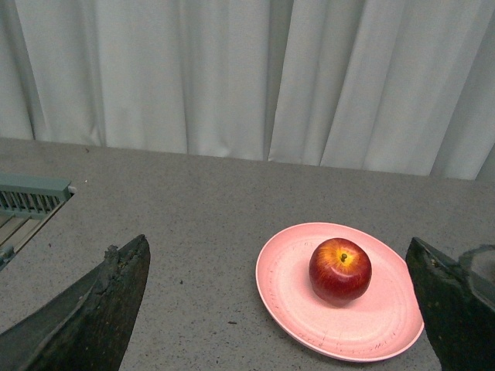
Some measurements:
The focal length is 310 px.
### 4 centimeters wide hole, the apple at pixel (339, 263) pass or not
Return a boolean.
false

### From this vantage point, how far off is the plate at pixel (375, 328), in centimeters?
38.9 centimeters

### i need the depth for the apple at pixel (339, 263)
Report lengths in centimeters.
38.9 centimeters

